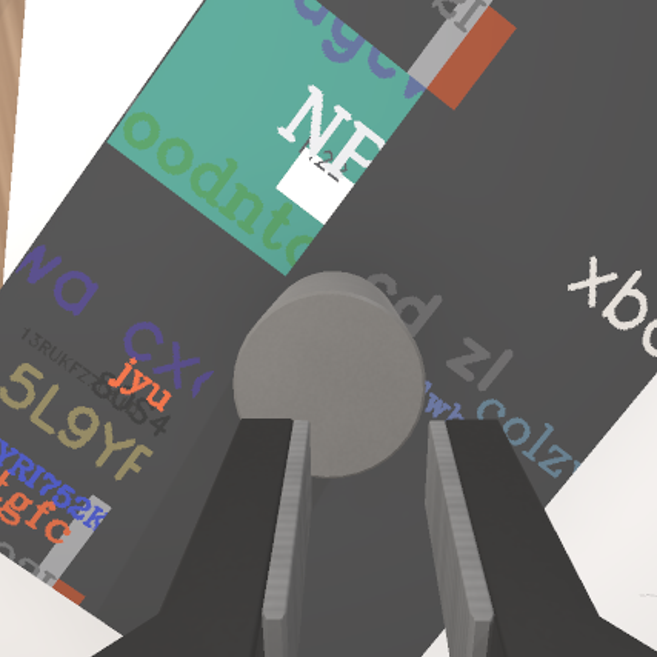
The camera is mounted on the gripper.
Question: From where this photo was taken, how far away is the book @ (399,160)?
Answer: 16.2cm

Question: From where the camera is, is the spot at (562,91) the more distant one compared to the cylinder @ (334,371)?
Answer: Yes

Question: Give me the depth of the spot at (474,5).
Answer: 15.5cm

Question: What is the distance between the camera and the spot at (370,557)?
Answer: 18.0cm

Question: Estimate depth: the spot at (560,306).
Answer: 16.7cm

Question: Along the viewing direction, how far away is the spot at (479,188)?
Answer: 16.2cm

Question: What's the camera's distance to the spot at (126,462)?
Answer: 17.7cm

